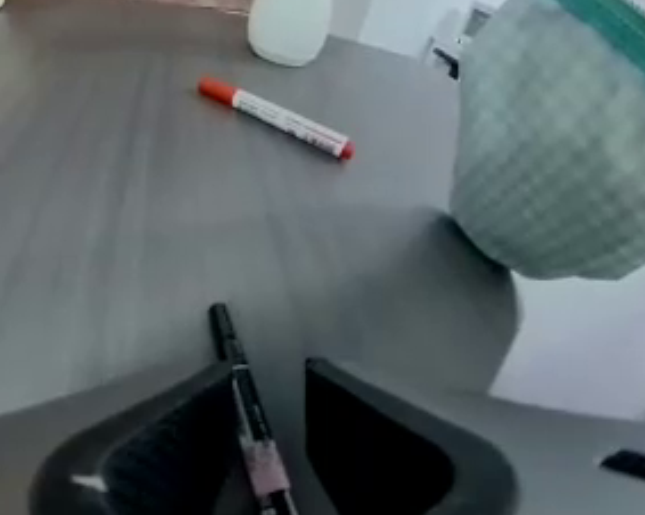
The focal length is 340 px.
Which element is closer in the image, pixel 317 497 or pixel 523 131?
pixel 317 497

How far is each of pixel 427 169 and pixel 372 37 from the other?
42.25 inches

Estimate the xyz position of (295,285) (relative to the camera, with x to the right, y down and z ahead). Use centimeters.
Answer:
(-1.3, 1.4, 16.4)

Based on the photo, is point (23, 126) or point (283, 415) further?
point (23, 126)

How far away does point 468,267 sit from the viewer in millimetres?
222

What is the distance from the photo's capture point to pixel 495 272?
0.753 feet

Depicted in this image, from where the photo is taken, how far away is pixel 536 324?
20.8 cm

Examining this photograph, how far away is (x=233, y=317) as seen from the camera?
0.141 meters

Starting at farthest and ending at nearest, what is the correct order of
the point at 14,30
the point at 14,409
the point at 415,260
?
the point at 14,30 > the point at 415,260 > the point at 14,409

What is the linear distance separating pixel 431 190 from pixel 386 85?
276 mm

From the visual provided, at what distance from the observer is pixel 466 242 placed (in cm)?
24.1

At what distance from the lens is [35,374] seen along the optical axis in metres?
0.094

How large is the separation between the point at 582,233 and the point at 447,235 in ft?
0.306

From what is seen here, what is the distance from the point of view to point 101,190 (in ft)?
0.511

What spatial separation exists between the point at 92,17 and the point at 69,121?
0.308m

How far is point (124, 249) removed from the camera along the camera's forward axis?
14.0 centimetres

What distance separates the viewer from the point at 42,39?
0.808 feet

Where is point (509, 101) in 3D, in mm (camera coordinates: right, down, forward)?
(94, -73, 150)

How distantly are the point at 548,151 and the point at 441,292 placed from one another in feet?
0.305

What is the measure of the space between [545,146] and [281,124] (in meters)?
0.185

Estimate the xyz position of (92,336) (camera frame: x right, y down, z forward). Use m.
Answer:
(-0.084, 0.032, 0.112)

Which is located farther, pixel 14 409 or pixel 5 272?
pixel 5 272

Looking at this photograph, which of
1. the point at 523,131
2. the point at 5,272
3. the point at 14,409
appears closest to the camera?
the point at 14,409
